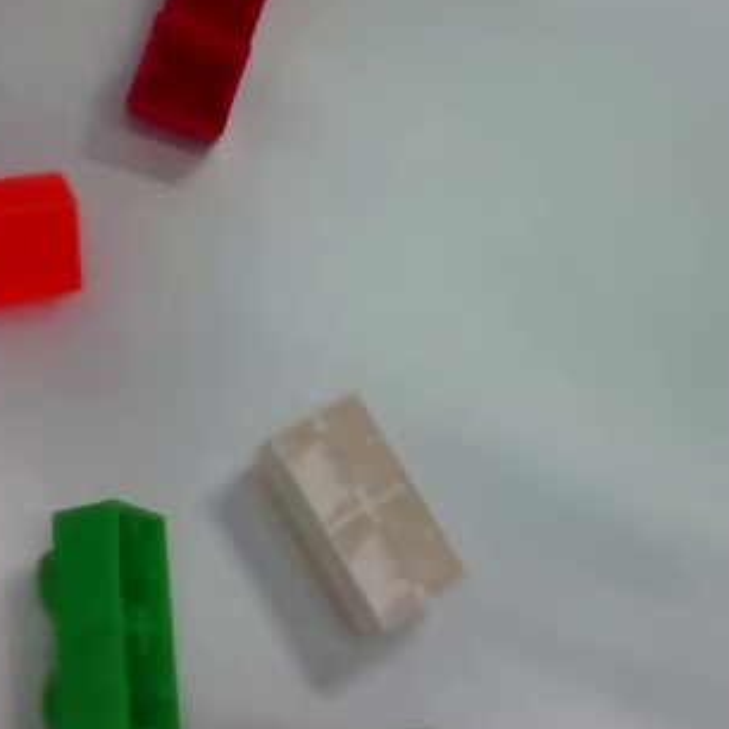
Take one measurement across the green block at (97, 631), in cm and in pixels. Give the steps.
Actual span ≈ 1.5 cm
Edge pixels: (57, 634), (169, 626)
Span in pixels = √((169 - 57)² + (634 - 626)²) = 112 px
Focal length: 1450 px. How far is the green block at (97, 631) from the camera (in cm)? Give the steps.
Depth = focal length × actual span / span in pixels = 1450 × 1.5 / 112 = 19.4 cm
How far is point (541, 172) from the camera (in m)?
0.25
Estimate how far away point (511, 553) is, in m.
0.22
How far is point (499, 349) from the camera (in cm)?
23.6
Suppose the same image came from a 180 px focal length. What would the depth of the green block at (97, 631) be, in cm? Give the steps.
Depth = focal length × actual span / span in pixels = 180 × 1.5 / 112 = 2.4 cm
